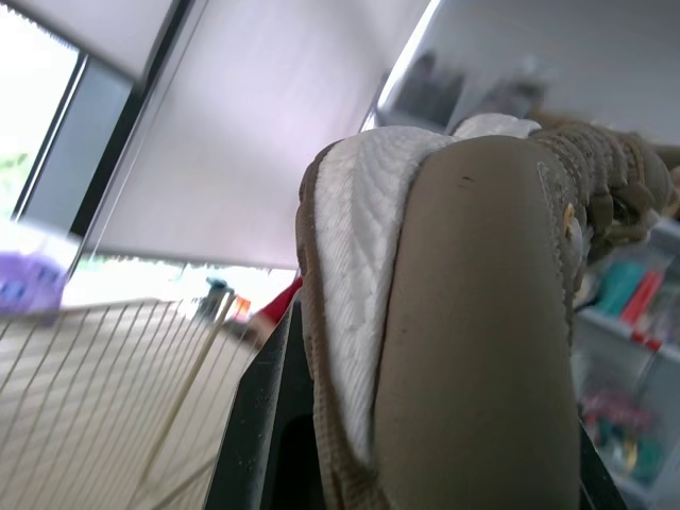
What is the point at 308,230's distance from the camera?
6.9cm

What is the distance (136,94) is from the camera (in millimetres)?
1024

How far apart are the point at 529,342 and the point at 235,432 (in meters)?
0.046

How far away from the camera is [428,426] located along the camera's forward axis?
0.193ft

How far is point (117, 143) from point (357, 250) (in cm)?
115.3

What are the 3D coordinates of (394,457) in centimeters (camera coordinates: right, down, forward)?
(0.7, 2.9, 6.0)

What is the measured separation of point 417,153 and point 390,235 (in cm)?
2.2

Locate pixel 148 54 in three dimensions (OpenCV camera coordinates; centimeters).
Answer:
(-47.2, -48.0, 99.7)

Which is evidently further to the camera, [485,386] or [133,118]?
[133,118]

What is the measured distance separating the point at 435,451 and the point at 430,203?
0.037 m

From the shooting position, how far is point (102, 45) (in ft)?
2.968

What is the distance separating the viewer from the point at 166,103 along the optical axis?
1.095m

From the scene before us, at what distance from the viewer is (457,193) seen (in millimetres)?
68

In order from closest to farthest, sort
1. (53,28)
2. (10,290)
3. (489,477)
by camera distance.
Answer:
(489,477)
(10,290)
(53,28)

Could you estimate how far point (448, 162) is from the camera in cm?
7.3

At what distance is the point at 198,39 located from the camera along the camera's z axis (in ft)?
3.610

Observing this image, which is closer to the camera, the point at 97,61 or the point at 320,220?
the point at 320,220

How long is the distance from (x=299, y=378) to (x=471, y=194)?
40 millimetres

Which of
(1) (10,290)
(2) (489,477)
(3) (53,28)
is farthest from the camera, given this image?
(3) (53,28)

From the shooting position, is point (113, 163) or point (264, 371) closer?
point (264, 371)

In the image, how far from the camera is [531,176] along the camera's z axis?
7.2cm

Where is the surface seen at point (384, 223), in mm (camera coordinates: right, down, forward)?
(6, -5, 67)

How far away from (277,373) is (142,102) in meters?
1.166
